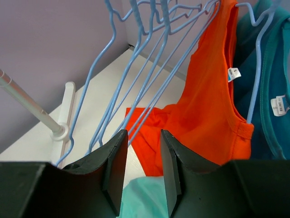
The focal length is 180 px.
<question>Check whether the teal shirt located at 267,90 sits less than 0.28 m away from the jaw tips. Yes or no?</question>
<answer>Yes.</answer>
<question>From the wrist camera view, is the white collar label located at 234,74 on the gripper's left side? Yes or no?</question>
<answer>No.</answer>
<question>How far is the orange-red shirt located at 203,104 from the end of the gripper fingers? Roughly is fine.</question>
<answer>0.20 m.</answer>
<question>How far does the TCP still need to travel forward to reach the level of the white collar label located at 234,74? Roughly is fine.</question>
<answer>0.11 m.</answer>
